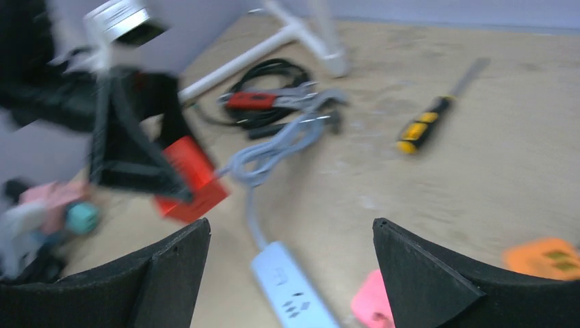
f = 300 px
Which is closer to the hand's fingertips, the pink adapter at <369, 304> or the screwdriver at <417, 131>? the pink adapter
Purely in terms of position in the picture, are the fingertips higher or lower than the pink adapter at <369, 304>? higher
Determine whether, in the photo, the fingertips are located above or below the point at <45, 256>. above
